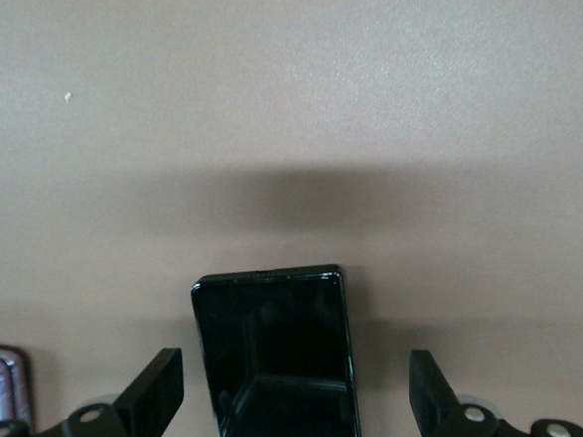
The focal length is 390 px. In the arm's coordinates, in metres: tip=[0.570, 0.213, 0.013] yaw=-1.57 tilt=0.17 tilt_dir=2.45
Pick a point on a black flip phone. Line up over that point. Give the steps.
Black flip phone: pixel (272, 327)
Spot straight below the gripper: (300, 346)
Error right in the picture ≈ -0.012 m
Error up in the picture ≈ 0.009 m
Picture right, in the arm's axes = (cos(yaw), sin(yaw)) = (cos(-1.57), sin(-1.57)) = (0.001, -1.000)
Picture up, in the arm's axes = (-sin(yaw), cos(yaw)) = (1.000, 0.001)
Move = error right * picture right + error up * picture up = -0.012 * (0.001, -1.000) + 0.009 * (1.000, 0.001) = (0.009, 0.012) m
Target = tip + move = (0.570, 0.213) + (0.009, 0.012) = (0.579, 0.225) m
Length of the move = sqrt(0.009^2 + 0.012^2) = 0.015 m
Lined up before moving (within 0.02 m)? 0.015 < 0.02, so yes
